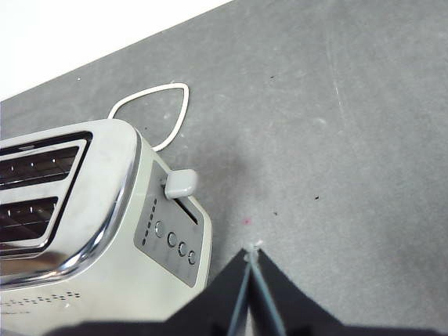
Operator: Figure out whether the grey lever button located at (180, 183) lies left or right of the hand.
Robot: left
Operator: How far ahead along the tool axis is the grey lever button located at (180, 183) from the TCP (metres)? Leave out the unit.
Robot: 0.179
